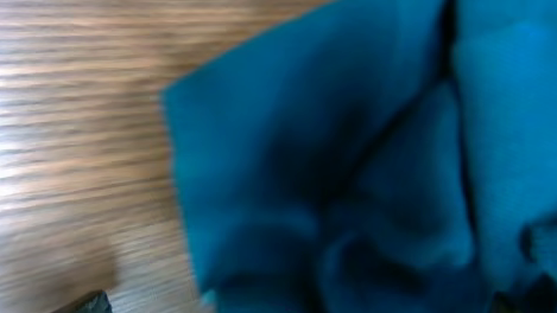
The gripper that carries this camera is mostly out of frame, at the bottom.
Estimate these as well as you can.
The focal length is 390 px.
TCP lateral offset to the deep-blue garment @ (429, 139) (centimeters; use signs: + is right) ... +4
Cam view up-or-down from the gripper axis for the deep-blue garment @ (429, 139) ... up
lens-to-deep-blue garment @ (429, 139) distance (centimeters) ... 11
